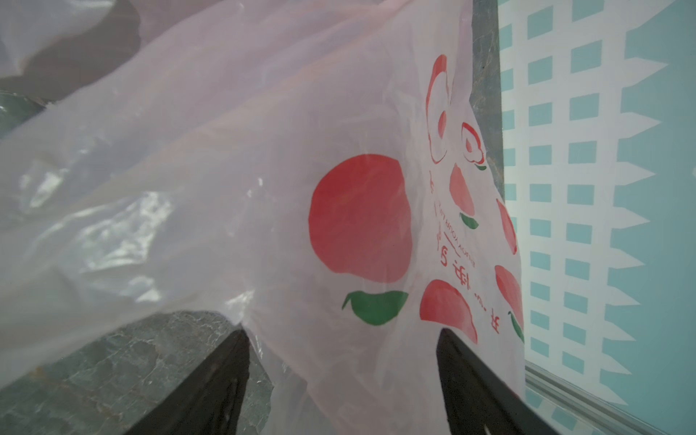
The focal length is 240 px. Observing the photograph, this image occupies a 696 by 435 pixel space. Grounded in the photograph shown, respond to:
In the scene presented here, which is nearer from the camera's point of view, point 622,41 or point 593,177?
point 622,41

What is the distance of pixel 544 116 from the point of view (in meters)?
0.38

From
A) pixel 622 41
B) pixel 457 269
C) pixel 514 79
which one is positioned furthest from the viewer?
pixel 514 79

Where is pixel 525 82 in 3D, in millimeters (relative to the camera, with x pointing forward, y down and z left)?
(386, -186, -291)

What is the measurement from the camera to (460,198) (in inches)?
9.23

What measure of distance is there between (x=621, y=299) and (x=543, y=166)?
0.22 m

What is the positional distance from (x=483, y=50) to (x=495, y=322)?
0.34 m

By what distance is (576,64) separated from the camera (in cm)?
33.6

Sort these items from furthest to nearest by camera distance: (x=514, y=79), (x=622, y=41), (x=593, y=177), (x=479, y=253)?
(x=514, y=79)
(x=593, y=177)
(x=622, y=41)
(x=479, y=253)

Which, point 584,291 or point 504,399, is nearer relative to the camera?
point 504,399

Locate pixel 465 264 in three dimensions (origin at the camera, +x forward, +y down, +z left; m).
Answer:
(0.200, 0.043, -0.101)

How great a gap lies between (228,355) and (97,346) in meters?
0.15

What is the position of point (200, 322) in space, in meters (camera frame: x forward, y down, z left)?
(0.178, 0.078, 0.103)

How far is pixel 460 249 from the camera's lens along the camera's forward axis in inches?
7.96

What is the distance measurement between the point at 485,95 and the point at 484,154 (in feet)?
0.37

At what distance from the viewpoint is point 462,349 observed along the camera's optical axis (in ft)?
0.26

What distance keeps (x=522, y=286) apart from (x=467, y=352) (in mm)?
524

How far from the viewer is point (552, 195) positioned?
1.320 feet

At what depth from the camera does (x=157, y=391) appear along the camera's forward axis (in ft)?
0.55

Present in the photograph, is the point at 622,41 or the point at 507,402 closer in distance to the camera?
the point at 507,402

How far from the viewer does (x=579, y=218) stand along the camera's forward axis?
1.258 ft

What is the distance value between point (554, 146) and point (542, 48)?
138 millimetres

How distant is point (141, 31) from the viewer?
13.7 centimetres
